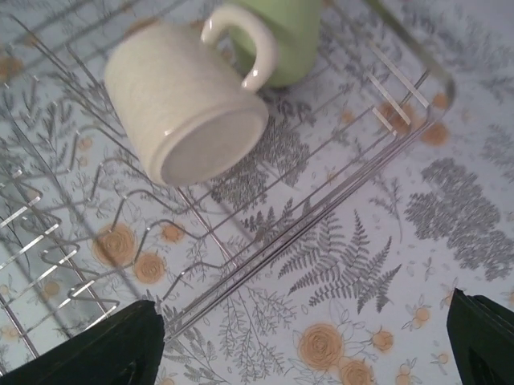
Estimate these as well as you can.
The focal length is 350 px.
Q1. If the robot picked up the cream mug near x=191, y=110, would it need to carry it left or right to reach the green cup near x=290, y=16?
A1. Right.

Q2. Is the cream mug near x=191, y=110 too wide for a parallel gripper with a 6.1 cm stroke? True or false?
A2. True.

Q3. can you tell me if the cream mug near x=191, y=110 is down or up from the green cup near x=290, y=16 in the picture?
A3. Down.

